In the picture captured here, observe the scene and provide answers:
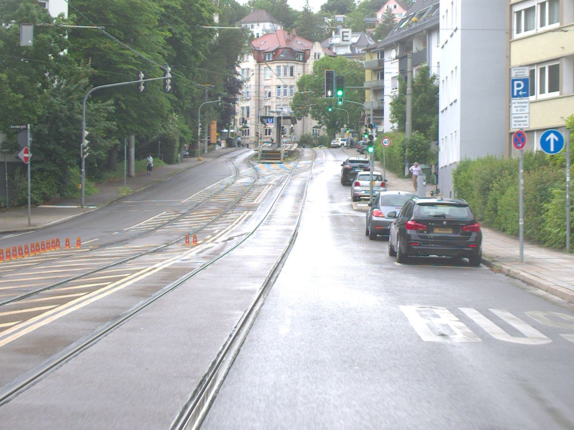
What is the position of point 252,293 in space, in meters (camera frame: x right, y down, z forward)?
(-0.49, 1.11, 18.57)

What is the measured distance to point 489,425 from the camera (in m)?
8.41

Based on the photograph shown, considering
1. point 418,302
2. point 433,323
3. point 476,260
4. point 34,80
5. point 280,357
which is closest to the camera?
point 280,357

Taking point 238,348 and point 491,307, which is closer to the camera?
point 238,348

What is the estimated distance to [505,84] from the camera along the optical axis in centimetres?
5832

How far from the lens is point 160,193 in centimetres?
6772

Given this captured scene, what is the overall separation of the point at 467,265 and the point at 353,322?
12.4m

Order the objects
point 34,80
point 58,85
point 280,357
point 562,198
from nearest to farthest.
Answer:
point 280,357, point 562,198, point 34,80, point 58,85

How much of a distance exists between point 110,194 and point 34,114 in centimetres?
1214

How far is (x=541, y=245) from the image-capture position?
3289cm

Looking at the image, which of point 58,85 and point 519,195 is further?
point 58,85

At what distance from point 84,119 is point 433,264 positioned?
40.6m

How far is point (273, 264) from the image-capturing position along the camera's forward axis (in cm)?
2526

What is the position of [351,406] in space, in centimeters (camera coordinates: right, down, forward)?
(45, 133, 905)

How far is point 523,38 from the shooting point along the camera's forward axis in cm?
5579

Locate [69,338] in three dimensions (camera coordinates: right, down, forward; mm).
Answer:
(-2167, 1225, 12921)

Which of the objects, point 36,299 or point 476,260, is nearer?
point 36,299

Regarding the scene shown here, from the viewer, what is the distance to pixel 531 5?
182 ft

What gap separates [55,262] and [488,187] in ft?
77.1

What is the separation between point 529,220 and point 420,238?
1334cm

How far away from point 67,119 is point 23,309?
4875 cm

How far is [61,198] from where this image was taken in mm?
63031

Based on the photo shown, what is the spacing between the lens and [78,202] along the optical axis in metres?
61.1
